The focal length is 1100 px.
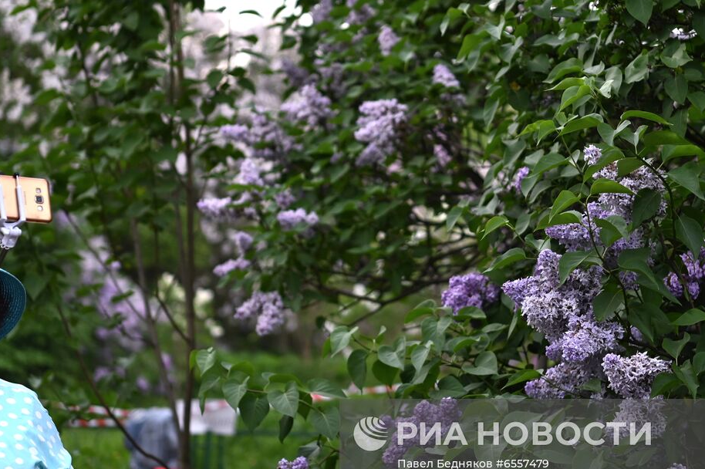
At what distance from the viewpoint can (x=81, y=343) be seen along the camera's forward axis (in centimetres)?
1280

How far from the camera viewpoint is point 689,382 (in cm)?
224

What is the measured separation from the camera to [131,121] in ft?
13.9

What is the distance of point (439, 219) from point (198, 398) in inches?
80.7

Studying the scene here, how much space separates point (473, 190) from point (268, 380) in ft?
5.28

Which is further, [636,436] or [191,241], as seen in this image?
[191,241]

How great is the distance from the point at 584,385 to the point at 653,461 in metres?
0.22

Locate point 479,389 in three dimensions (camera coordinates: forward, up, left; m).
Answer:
(2.79, -0.39, -0.32)

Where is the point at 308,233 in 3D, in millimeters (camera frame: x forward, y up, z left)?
(3874, 4, 153)

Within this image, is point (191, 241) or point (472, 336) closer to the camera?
point (472, 336)

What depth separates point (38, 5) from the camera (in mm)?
4742

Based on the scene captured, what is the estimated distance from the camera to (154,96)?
4.07 meters

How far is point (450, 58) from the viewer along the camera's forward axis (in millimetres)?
4042

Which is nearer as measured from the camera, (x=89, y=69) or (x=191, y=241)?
(x=191, y=241)

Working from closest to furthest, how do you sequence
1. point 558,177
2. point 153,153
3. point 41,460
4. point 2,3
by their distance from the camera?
1. point 41,460
2. point 558,177
3. point 153,153
4. point 2,3

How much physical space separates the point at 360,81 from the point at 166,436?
5.26m

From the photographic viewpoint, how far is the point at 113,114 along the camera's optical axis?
13.8 ft

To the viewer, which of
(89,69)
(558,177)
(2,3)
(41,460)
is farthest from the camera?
(2,3)

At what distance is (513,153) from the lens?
283 cm

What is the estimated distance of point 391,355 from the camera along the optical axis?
2778 millimetres

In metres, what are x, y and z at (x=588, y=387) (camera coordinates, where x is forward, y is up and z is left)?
(2.44, -0.34, -0.52)

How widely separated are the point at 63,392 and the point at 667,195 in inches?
127

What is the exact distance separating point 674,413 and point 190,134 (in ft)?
7.76
